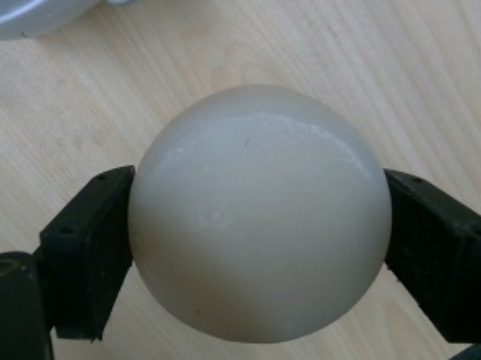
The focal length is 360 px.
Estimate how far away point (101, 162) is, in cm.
17.9
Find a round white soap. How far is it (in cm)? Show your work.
Pixel: (260, 205)
Endpoints: (166, 308), (349, 126)
Apparent size = √((349 − 166)² + (308 − 126)²) = 258 px
True size ≈ 6.0 cm
Depth = focal length × true size / apparent size = 360 × 6.0 / 258 = 8.4 cm
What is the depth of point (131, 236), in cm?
8.6
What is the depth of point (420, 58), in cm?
17.9
